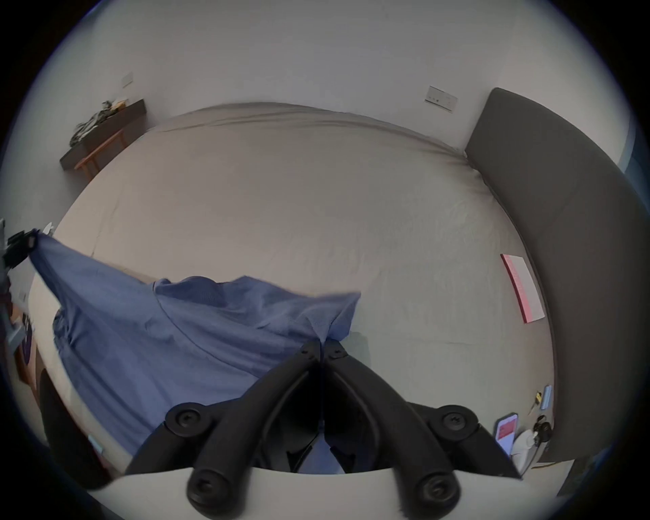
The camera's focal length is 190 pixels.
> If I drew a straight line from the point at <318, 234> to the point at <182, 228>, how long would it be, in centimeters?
28.8
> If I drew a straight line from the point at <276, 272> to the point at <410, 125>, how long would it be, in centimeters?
110.0
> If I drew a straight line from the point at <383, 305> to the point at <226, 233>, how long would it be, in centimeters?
31.0
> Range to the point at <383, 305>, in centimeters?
29.4
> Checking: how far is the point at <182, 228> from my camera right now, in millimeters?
328
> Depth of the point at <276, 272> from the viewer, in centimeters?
30.4
